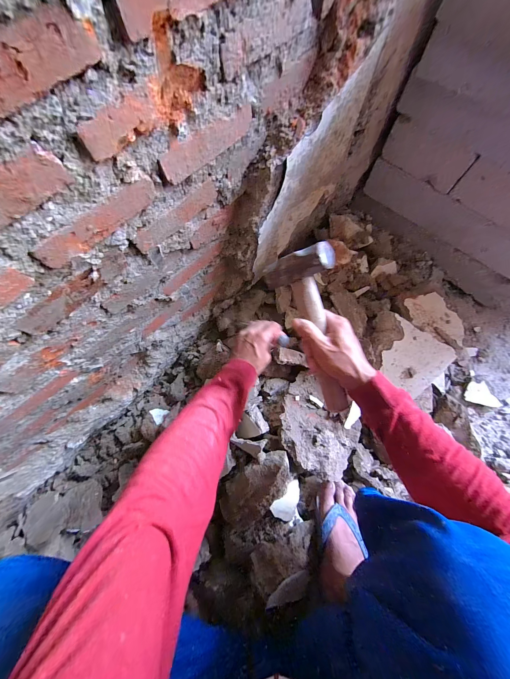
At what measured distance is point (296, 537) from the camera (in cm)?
46.9

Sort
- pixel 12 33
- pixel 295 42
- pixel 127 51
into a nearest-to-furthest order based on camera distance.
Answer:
1. pixel 12 33
2. pixel 127 51
3. pixel 295 42

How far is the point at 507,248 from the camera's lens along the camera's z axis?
24.34 inches

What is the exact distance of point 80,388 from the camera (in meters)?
0.471

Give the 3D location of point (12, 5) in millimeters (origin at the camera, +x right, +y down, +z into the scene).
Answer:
(-151, -207, 152)

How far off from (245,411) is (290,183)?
1.508ft

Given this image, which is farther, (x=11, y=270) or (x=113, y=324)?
(x=113, y=324)

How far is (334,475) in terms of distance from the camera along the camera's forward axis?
0.507 metres

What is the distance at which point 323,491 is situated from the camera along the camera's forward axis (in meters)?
0.508

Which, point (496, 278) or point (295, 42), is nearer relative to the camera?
point (295, 42)

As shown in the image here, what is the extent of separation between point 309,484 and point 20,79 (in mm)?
696

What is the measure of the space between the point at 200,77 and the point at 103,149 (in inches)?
5.39

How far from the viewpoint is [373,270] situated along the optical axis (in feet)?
2.432

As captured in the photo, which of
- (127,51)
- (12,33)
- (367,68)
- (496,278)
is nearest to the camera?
(12,33)

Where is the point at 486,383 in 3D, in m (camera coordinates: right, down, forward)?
(0.629, 0.119, 0.666)

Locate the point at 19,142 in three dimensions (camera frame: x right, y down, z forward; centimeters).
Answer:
(-18.9, -15.8, 19.7)

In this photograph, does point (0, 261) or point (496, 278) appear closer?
point (0, 261)

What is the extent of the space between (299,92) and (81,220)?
371 mm

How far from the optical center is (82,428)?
547 millimetres

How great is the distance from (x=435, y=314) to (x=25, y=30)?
0.836 meters

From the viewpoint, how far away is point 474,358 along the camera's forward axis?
2.326 feet

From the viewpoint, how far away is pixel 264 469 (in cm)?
48.7
